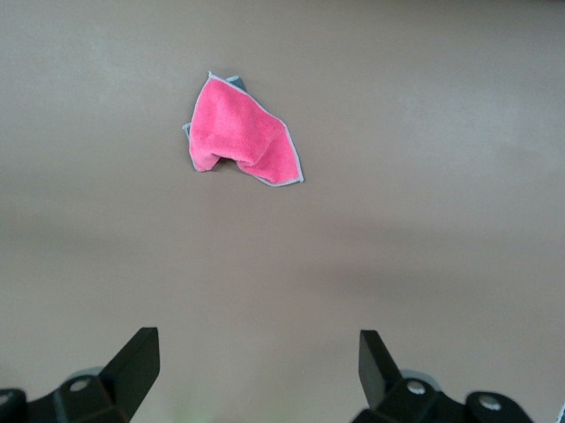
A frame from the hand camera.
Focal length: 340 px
Does this frame include the towel? Answer yes or no.
Answer: Yes
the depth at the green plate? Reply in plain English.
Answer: I can't find the green plate in this picture.
